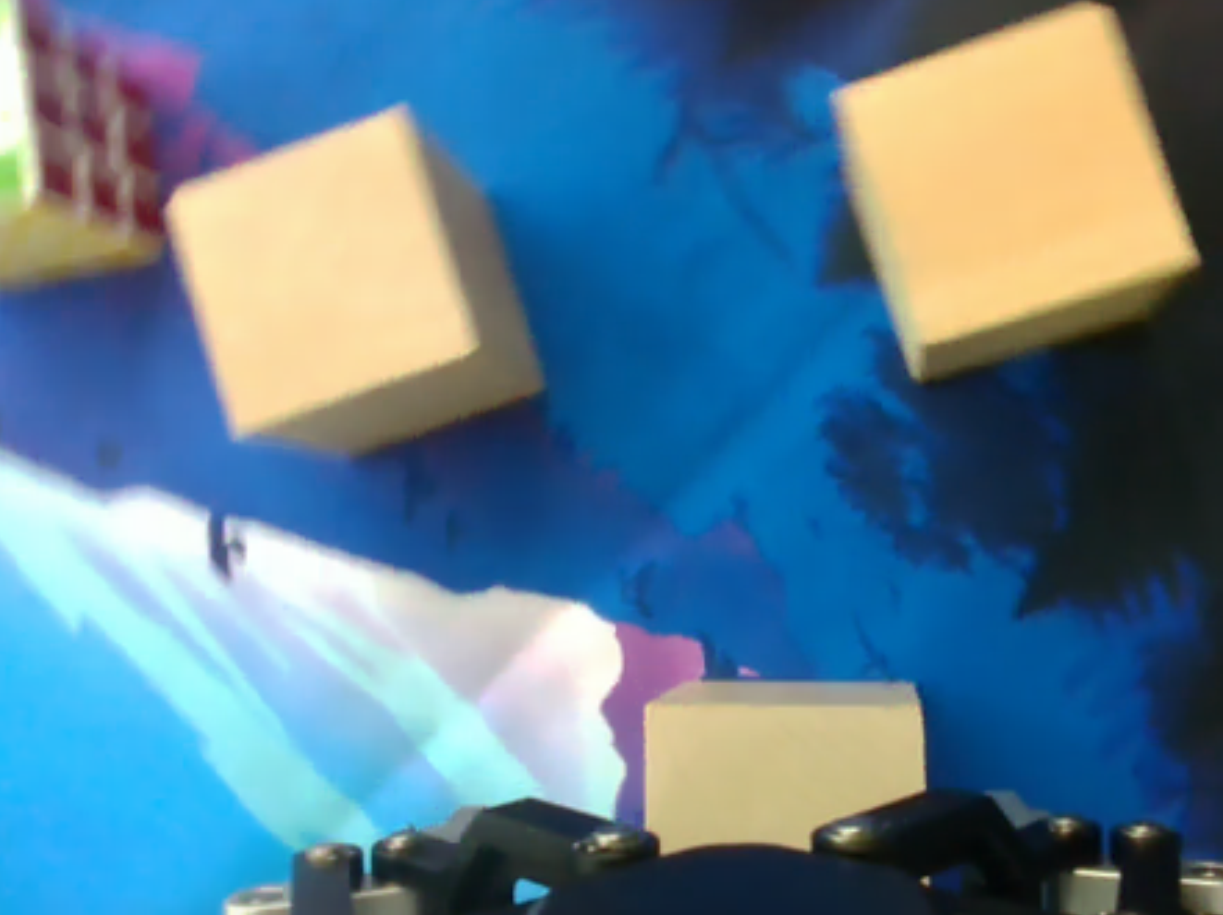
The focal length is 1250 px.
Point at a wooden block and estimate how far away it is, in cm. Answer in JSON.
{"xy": [339, 245], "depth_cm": 27.7}
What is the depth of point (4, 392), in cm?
34.4
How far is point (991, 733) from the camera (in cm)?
31.3
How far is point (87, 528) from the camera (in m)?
0.339
